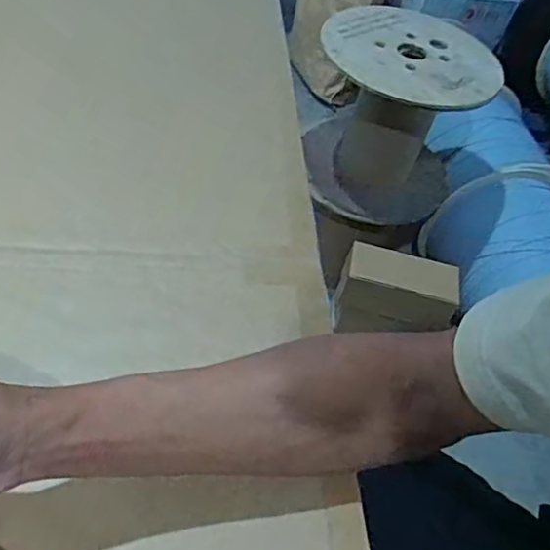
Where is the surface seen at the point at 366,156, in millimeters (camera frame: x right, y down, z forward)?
(188, -245, 1267)

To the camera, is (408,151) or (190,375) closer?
(190,375)

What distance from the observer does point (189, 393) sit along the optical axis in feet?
1.188

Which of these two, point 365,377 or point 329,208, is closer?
point 365,377

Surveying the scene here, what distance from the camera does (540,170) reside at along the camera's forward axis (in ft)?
4.483

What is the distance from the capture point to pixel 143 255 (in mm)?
523

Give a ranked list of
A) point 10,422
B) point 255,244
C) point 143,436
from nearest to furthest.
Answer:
point 10,422, point 143,436, point 255,244

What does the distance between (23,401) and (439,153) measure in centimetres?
124.8

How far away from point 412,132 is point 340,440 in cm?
94.3

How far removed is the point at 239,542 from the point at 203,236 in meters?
0.252

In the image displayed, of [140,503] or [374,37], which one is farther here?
[374,37]

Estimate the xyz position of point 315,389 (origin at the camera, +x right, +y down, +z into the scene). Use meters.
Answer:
(0.024, 0.070, 0.379)

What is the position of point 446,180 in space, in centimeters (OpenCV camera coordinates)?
(37.6, -20.7, 135.6)

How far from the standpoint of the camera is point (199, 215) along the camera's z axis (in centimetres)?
54.1

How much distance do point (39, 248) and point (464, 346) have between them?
1.134 ft

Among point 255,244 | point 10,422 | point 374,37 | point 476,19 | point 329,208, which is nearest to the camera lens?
point 10,422

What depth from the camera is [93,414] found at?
0.335 meters

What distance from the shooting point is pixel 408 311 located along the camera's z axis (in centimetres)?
119.4

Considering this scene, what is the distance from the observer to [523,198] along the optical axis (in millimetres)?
1320

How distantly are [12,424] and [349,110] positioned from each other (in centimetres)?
182.0

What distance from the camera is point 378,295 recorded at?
1167mm

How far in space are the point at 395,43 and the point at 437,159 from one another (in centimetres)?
32.4

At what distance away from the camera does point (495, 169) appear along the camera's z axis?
1366 mm
